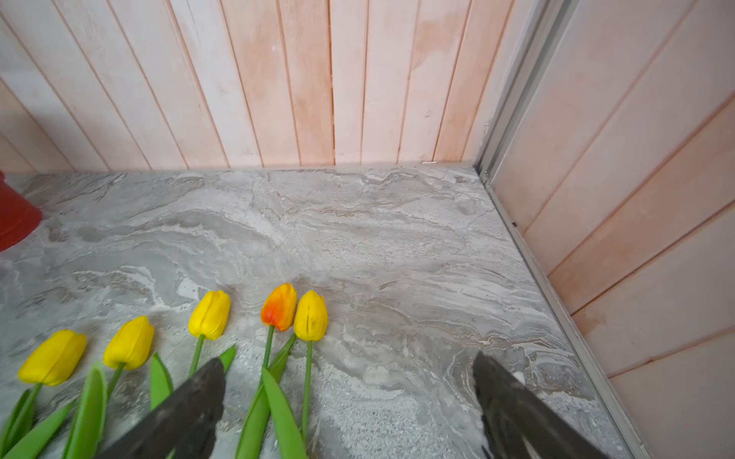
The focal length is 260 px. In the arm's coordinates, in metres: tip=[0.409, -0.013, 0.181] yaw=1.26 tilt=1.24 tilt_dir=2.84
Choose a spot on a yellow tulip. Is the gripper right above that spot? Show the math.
Yellow tulip: at (310, 324)
Where the gripper would land: (356, 443)
Error right in the picture ≈ -0.045 m
Error up in the picture ≈ 0.082 m
Picture right, in the arm's axes = (cos(yaw), sin(yaw)) = (cos(1.26), sin(1.26)) = (0.306, 0.952)
Picture up, in the arm's axes = (-sin(yaw), cos(yaw)) = (-0.952, 0.306)
Move = error right * picture right + error up * picture up = -0.045 * (0.306, 0.952) + 0.082 * (-0.952, 0.306) = (-0.092, -0.018) m
New position = tip + move = (0.409, -0.013) + (-0.092, -0.018) = (0.317, -0.031) m
Length of the move = sqrt((-0.092)^2 + (-0.018)^2) = 0.094 m
Lined up (within 0.02 m)? 0.094 >= 0.02, so no
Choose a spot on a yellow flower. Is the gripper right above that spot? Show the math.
Yellow flower: at (128, 348)
Where the gripper would land: (356, 443)
Error right in the picture ≈ -0.214 m
Error up in the picture ≈ 0.061 m
Picture right, in the arm's axes = (cos(yaw), sin(yaw)) = (cos(1.26), sin(1.26)) = (0.306, 0.952)
Picture up, in the arm's axes = (-sin(yaw), cos(yaw)) = (-0.952, 0.306)
Move = error right * picture right + error up * picture up = -0.214 * (0.306, 0.952) + 0.061 * (-0.952, 0.306) = (-0.124, -0.185) m
New position = tip + move = (0.409, -0.013) + (-0.124, -0.185) = (0.285, -0.198) m
Length of the move = sqrt((-0.124)^2 + (-0.185)^2) = 0.223 m
Lined up (within 0.02 m)? 0.223 >= 0.02, so no
